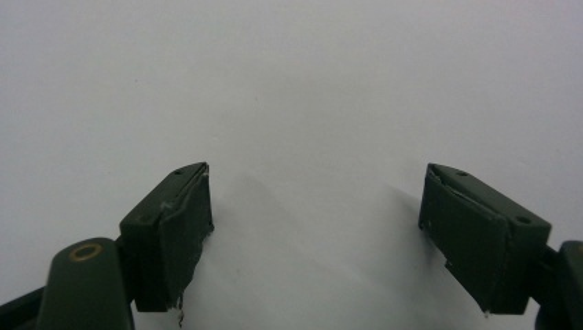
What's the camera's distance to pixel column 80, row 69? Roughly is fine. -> 14 cm
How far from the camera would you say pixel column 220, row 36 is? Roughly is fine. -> 15 cm
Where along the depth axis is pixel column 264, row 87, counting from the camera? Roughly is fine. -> 14 cm
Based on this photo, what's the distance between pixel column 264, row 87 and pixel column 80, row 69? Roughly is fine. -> 9 cm
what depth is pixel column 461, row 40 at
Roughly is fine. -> 15 cm
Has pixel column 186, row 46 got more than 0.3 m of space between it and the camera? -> No
